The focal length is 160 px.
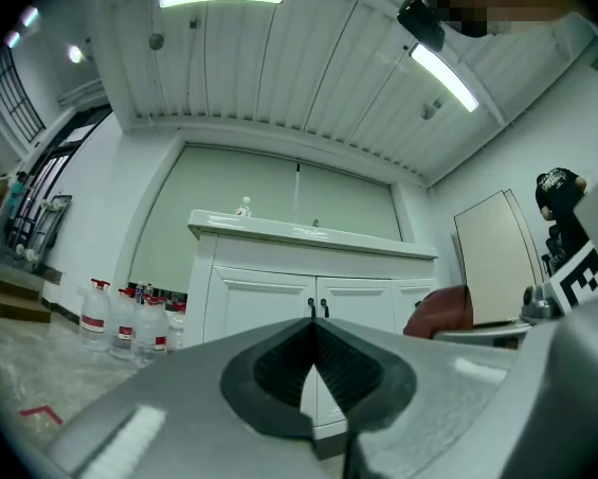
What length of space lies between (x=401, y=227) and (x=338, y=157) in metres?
1.49

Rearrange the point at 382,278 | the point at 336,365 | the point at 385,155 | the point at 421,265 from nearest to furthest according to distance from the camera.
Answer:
the point at 336,365 → the point at 382,278 → the point at 421,265 → the point at 385,155

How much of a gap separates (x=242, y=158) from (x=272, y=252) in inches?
84.08

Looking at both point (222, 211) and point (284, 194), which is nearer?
point (222, 211)

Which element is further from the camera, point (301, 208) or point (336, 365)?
point (301, 208)

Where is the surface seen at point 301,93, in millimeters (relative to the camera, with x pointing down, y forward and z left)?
(-1839, 1594, -1)

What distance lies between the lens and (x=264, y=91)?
1579 millimetres

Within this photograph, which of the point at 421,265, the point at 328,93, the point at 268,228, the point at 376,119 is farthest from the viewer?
the point at 376,119

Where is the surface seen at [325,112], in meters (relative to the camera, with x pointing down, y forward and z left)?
(-1.735, 1.819, -0.341)

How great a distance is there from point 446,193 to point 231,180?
3.70m

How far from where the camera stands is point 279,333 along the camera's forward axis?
8.6 centimetres

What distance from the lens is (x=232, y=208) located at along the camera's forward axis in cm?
175.7

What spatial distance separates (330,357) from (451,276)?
10.334 feet

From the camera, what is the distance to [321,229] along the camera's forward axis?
488mm

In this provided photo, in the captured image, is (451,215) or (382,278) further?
(451,215)

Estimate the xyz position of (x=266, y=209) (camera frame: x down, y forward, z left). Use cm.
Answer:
(-35.6, 184.9, 38.9)

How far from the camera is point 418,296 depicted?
1.750 feet

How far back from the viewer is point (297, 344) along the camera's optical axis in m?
0.09

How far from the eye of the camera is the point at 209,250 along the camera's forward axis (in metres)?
0.40

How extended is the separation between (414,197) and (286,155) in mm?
2322

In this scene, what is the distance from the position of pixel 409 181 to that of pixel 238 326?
3.40 meters

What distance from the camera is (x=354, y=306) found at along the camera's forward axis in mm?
459

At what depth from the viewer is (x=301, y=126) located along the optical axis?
6.741 ft
